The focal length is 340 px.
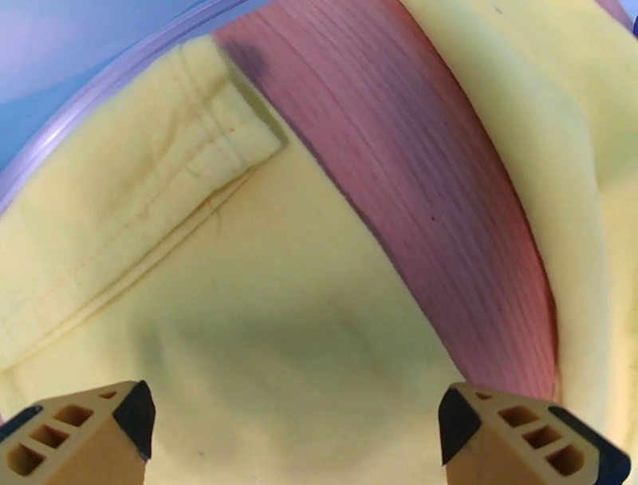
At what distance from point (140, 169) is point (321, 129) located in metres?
0.07

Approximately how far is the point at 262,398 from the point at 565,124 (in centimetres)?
15.9

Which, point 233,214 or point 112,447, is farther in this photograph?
point 233,214

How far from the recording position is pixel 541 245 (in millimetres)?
105

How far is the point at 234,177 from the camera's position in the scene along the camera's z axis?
0.11 metres

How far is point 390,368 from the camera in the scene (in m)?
0.11

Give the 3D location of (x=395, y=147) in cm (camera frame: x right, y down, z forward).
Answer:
(3.5, -3.5, 11.5)

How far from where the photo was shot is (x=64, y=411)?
0.06m

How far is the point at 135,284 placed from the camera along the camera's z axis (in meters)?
0.12

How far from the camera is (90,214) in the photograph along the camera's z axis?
0.344 feet

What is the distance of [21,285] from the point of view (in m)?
0.11

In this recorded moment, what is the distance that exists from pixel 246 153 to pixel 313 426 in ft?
0.33

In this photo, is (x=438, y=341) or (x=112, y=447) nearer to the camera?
(x=112, y=447)

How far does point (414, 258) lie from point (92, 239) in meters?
0.12

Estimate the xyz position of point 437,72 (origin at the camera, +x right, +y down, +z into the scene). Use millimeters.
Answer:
(57, -71, 115)

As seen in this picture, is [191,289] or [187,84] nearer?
[187,84]

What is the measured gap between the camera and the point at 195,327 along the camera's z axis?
0.373 ft

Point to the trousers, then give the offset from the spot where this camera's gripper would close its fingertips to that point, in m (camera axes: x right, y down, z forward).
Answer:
(263, 335), offset (-0.015, -0.017, 0.023)
